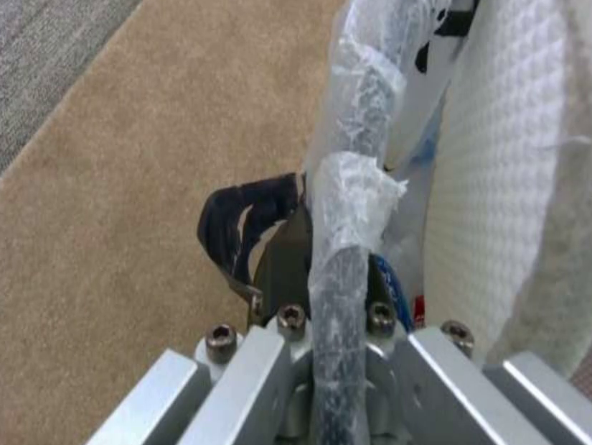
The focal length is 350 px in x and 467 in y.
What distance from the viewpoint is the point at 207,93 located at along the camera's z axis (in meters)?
0.71

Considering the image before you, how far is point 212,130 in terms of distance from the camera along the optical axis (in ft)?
2.22

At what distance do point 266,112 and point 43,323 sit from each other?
493mm

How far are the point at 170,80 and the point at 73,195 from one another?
261mm

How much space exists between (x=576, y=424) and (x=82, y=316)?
0.54 meters

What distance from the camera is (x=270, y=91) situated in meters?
0.78

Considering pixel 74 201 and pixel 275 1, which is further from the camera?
pixel 275 1

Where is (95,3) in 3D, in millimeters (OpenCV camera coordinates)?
(-416, -340, 708)

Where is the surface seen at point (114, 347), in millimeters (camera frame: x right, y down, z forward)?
(-251, 129, 468)

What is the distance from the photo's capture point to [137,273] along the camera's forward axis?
51.9 cm

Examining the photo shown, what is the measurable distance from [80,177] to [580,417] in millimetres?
626

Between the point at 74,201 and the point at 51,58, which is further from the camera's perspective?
the point at 51,58

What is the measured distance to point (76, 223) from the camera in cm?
51.4

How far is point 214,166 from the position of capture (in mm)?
647

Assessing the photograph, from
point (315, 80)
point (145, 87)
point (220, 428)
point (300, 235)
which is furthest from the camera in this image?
point (315, 80)

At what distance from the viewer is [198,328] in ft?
1.71

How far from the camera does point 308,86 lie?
0.84 metres
